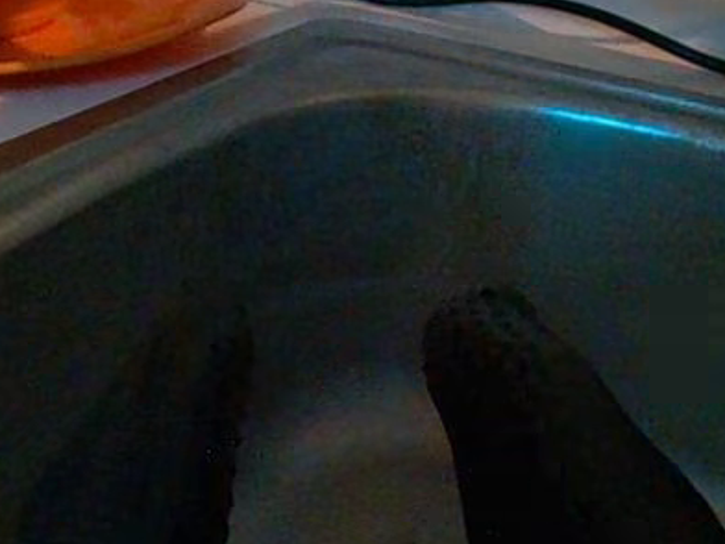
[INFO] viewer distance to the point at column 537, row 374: 81 mm.
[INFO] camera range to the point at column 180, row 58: 283 mm.
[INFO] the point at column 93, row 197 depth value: 196 mm.
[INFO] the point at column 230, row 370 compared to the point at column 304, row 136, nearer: The point at column 230, row 370.
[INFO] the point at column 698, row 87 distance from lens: 318 mm.
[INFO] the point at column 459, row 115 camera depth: 298 mm.
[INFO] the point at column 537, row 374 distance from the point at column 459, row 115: 230 mm.
